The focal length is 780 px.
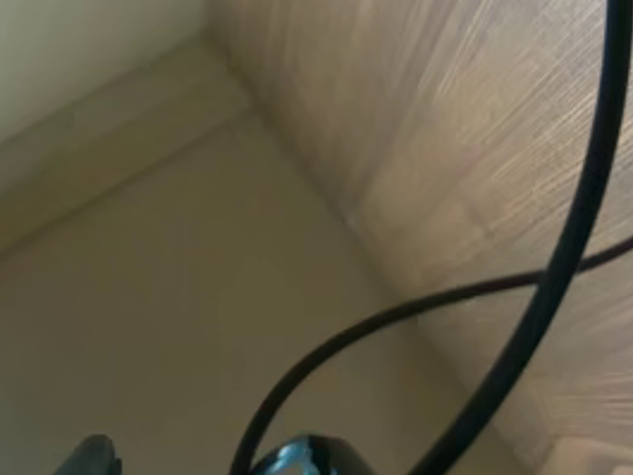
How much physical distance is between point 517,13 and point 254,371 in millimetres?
491

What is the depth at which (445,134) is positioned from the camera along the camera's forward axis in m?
0.570

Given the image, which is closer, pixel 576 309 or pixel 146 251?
pixel 576 309

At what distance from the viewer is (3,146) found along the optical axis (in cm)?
81.6

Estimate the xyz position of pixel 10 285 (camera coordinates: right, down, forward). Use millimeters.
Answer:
(-327, 51, 797)

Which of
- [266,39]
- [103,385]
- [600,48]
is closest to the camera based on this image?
[600,48]

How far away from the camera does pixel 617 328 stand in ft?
1.747

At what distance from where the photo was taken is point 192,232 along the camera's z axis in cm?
82.8

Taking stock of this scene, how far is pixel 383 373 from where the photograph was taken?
819 millimetres

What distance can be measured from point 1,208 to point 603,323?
1.969 feet

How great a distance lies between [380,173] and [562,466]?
1.027ft

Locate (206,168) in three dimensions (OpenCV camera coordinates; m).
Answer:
(-0.123, -0.077, 0.842)

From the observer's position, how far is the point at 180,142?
0.844 metres

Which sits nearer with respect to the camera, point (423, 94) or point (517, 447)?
point (423, 94)

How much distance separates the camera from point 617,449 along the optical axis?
2.079 feet

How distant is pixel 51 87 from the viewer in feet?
2.531

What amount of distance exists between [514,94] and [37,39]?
442 mm

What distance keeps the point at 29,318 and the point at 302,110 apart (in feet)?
1.175

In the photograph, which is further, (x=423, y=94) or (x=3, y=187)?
(x=3, y=187)

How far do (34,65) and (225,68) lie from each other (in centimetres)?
22.4

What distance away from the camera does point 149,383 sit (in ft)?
2.610

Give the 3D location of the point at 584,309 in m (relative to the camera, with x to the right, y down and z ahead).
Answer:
(0.178, 0.047, 0.552)

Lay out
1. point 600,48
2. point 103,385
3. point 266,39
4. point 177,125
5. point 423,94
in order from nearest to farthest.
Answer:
point 600,48
point 423,94
point 266,39
point 103,385
point 177,125
